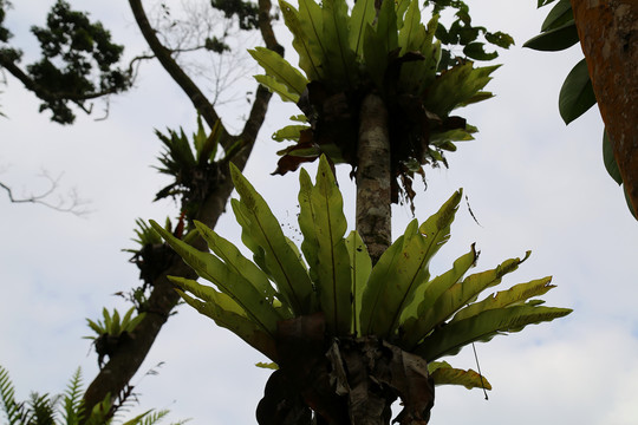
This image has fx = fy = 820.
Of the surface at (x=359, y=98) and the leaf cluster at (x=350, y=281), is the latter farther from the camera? nope
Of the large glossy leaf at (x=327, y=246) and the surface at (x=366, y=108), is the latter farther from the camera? yep
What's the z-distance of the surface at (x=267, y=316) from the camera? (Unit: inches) 128.8in
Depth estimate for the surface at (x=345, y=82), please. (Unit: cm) 425.6cm
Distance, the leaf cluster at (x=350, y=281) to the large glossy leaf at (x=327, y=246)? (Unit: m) 0.168m
